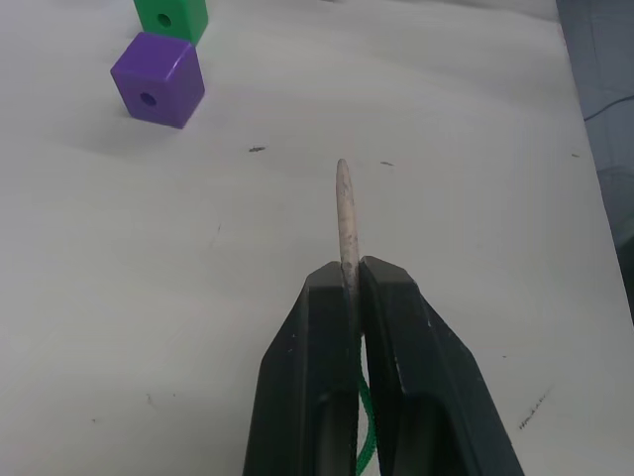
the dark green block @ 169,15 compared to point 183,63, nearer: point 183,63
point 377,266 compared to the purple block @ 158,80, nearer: point 377,266
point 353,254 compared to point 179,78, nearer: point 353,254
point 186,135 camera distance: 18.5 centimeters
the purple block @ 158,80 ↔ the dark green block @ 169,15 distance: 6.3 centimeters
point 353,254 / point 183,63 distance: 12.8 centimeters
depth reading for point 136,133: 18.4 centimeters
